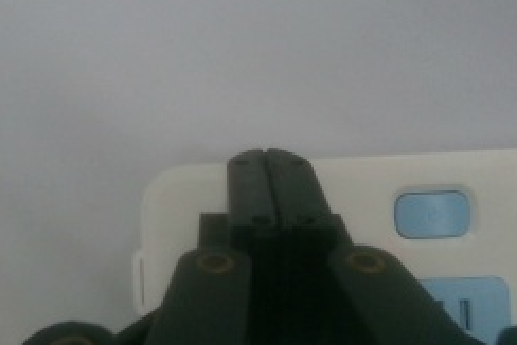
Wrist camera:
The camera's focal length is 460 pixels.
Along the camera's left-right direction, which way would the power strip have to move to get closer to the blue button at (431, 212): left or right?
left
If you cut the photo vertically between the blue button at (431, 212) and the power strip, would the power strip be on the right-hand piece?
yes
